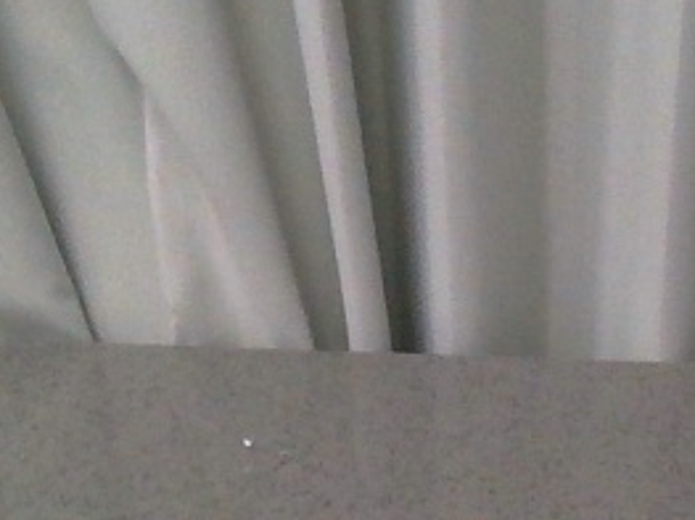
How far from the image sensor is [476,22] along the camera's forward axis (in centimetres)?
62.1

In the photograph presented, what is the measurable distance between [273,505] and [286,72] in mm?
265

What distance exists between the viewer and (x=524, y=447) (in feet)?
1.951

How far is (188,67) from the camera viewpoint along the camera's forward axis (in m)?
0.648

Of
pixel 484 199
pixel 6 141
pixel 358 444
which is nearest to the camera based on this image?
pixel 358 444

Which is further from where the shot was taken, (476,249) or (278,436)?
(476,249)

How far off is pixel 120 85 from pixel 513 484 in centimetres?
35.0

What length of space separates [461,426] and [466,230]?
0.129 m

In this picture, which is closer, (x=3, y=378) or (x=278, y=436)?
(x=278, y=436)

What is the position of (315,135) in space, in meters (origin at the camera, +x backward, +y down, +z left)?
(-0.670, -0.075, 0.017)

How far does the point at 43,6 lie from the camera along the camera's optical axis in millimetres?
690

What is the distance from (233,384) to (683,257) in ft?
0.982

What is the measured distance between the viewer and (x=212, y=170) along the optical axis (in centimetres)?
68.1

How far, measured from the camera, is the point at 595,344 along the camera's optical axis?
71.4cm

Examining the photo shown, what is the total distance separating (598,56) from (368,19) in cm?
14.0

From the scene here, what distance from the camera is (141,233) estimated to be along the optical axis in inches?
29.28

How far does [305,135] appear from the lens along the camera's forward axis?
0.688 m

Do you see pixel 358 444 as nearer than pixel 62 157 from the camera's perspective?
Yes

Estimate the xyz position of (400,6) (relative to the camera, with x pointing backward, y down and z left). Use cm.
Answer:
(-63.7, -14.8, -3.3)

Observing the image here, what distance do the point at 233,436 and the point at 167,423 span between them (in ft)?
0.155

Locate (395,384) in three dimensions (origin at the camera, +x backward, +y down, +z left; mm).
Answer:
(-674, 80, -31)

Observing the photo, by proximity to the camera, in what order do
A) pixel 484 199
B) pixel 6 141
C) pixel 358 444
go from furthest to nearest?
pixel 6 141 → pixel 484 199 → pixel 358 444

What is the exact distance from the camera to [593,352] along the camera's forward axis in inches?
28.26
